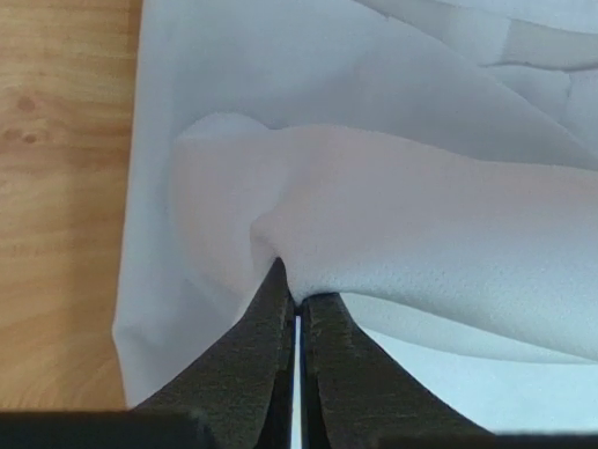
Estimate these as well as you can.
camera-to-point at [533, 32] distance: 0.276 m.
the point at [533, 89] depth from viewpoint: 0.280 m.
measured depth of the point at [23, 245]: 0.253 m.
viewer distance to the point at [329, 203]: 0.156 m.
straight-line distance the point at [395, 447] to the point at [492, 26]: 0.259 m.
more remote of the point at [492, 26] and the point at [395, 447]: The point at [492, 26].
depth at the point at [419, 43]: 0.257 m.
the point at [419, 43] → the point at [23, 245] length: 0.151 m.
